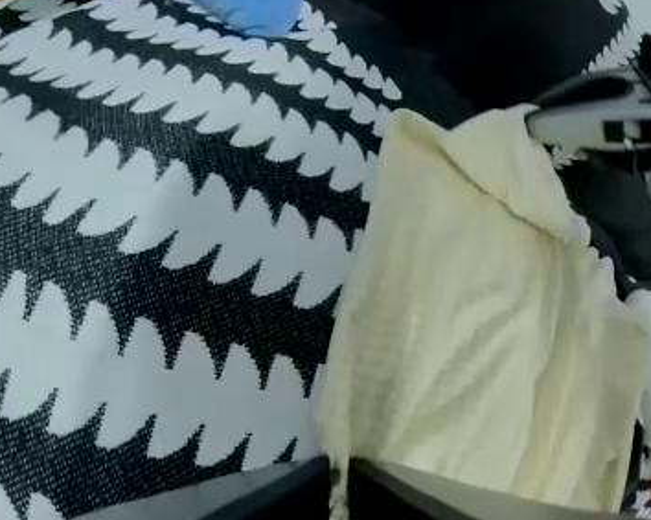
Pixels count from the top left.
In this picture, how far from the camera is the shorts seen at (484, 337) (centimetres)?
about 14.7 cm
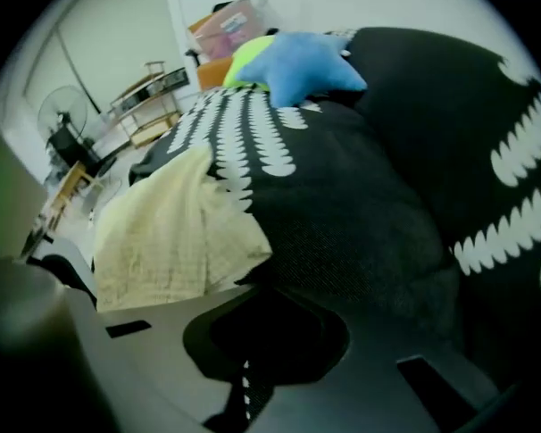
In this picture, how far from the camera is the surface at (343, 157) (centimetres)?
about 18.3 cm
